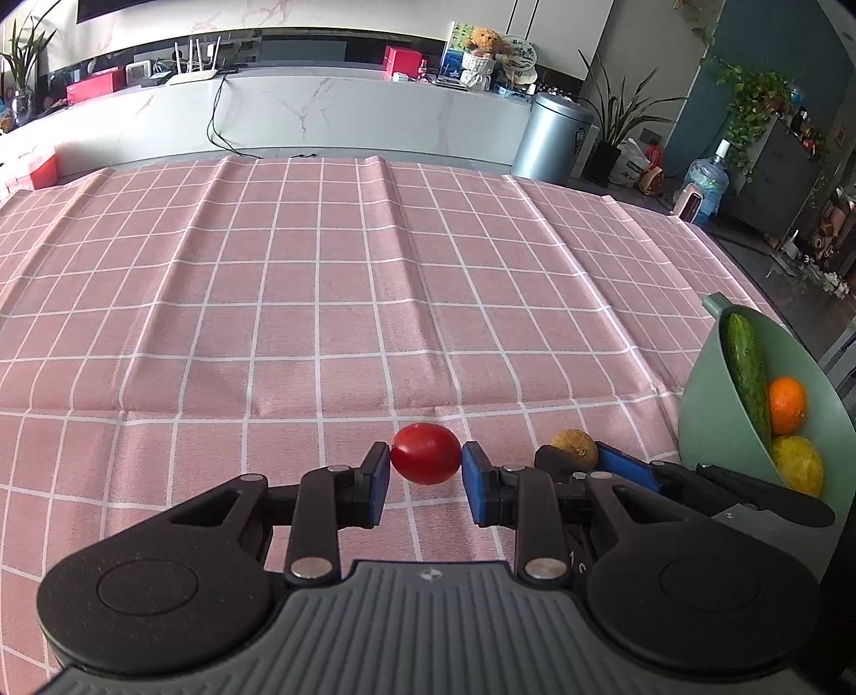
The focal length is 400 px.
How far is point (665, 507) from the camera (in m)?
0.07
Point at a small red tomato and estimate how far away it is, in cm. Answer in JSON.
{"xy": [426, 452], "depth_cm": 14.6}
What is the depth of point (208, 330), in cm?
21.9
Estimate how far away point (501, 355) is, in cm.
25.4
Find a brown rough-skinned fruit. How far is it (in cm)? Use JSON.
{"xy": [575, 442], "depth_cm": 19.3}
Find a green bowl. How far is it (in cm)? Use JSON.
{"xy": [717, 433], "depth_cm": 17.4}
